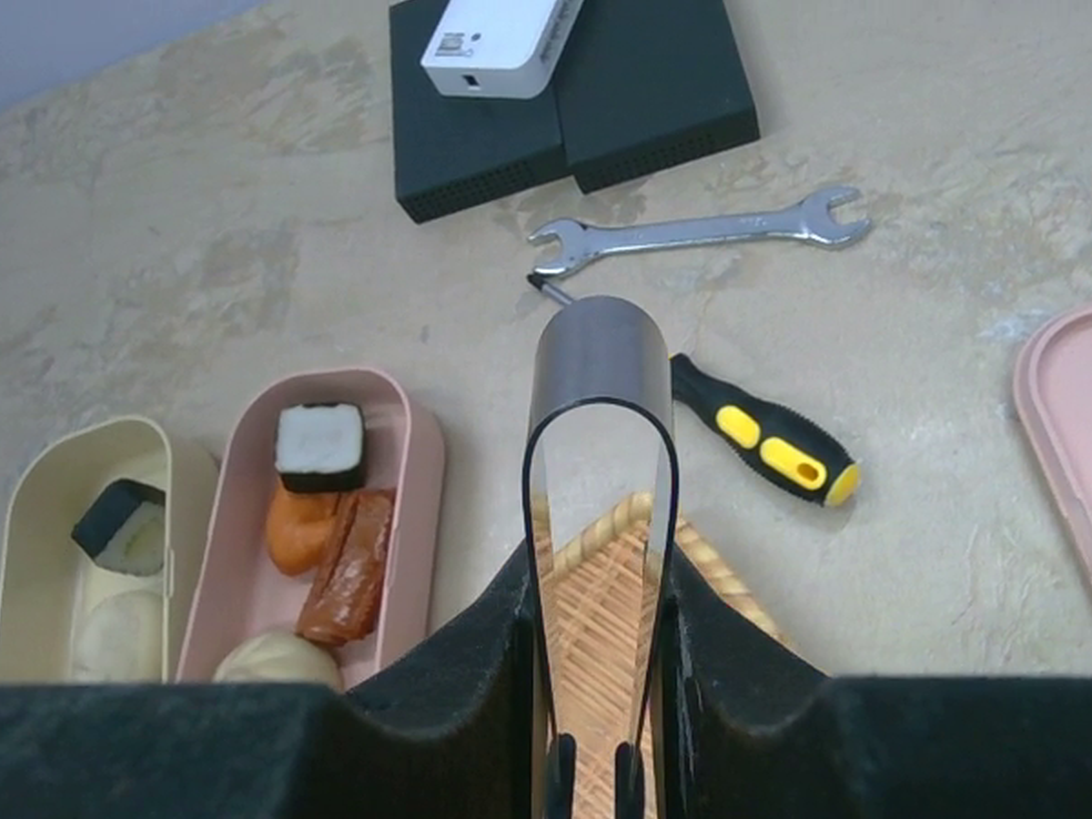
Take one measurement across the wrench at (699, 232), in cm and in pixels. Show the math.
Actual span ≈ 13.9 cm
Opposite edges: (559, 249), (832, 217)
Span in the image = √((832 - 559)² + (249 - 217)²) = 275 px
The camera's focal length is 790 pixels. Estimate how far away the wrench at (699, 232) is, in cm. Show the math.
Distance = focal length · actual span / span in the image = 790 · 13.9 / 275 = 39.9 cm
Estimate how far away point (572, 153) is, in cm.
41.3
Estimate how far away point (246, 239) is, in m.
0.494
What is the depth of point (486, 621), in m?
0.102
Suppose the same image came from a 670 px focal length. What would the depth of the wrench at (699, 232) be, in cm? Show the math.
Distance = focal length · actual span / span in the image = 670 · 13.9 / 275 = 33.9 cm
